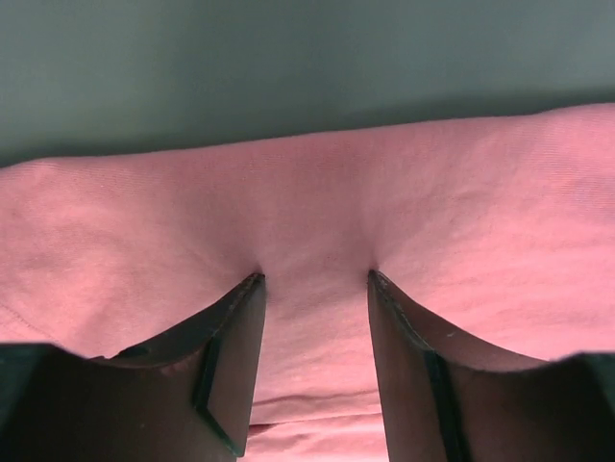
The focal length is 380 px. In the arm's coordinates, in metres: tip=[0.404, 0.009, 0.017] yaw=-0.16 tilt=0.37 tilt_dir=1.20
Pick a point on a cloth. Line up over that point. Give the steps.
Cloth: pixel (485, 216)
Spot straight below the gripper: (314, 279)
Error right in the image ~ 0.061 m
Error up in the image ~ 0.029 m
Image right, in the arm's axes = (cos(yaw), sin(yaw)) = (cos(-0.16), sin(-0.16)) = (0.987, -0.159)
Image up, in the arm's axes = (-sin(yaw), cos(yaw)) = (0.159, 0.987)
Move = error right * image right + error up * image up = 0.061 * (0.987, -0.159) + 0.029 * (0.159, 0.987) = (0.065, 0.019) m
Target = tip + move = (0.404, 0.009) + (0.065, 0.019) = (0.469, 0.028) m
Distance to move = sqrt(0.065**2 + 0.019**2) = 0.068 m
Lined up already (within 0.02 m)? 0.068 >= 0.02, so no
